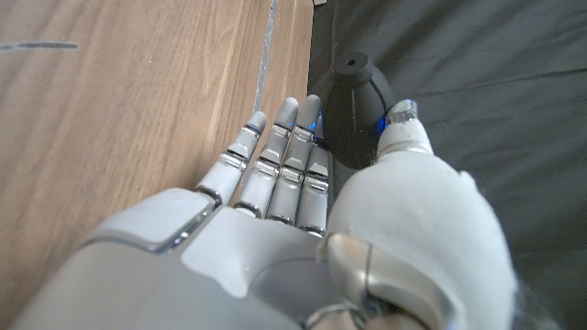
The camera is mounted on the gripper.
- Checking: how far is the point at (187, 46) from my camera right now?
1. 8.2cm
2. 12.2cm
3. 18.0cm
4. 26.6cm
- 3.
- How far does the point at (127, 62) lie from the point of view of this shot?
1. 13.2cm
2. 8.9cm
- 1.
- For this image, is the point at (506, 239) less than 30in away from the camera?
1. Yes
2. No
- 1.
